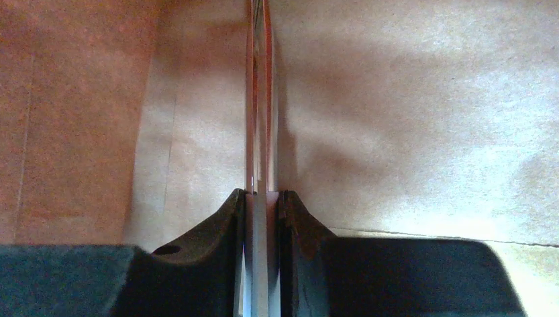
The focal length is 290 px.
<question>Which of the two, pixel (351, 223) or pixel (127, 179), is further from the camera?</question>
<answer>Pixel (127, 179).</answer>
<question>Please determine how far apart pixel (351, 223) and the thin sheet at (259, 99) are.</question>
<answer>Approximately 8.2 centimeters.</answer>
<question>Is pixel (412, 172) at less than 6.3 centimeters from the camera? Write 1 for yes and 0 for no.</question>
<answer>0</answer>
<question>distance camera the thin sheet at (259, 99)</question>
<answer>Approximately 16.1 centimeters.</answer>
